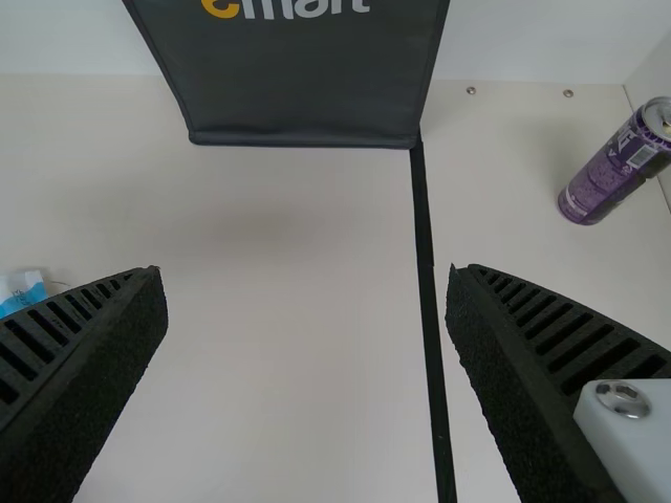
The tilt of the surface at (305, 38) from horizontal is 89 deg.
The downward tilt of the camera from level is 65 deg.
